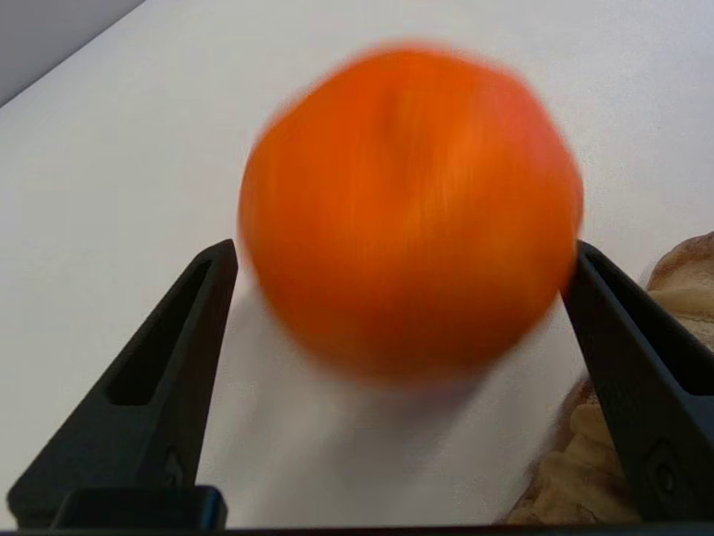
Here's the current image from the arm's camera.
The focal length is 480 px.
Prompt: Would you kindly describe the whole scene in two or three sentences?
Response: A rounded, bright orange object, blurred in the photo, is between two black gripper jaws. Behind it is a plain, pale surface with a soft shadow. At the lower right, a brown and tan object with an uneven, folded surface is partly hidden by the right jaw.

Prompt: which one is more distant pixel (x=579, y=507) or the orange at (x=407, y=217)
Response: Between the orange at (x=407, y=217) and pixel (x=579, y=507), the one that lies farther from the camera is pixel (x=579, y=507).

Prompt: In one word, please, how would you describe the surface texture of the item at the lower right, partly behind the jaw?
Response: Wrinkled

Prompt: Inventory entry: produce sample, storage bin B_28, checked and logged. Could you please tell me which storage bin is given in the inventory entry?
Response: The storage bin given is B_28.

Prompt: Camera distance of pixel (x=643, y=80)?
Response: Seen from the camera, pixel (x=643, y=80) lies at a depth of 17.6cm.

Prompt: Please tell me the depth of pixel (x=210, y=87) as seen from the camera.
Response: The distance between the lens and pixel (x=210, y=87) is 18.0cm.

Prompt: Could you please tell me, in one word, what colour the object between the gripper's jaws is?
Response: Orange

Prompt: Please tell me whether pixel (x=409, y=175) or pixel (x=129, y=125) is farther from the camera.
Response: Comparing how far pixel (x=409, y=175) and pixel (x=129, y=125) are from the camera, the farther is pixel (x=129, y=125).

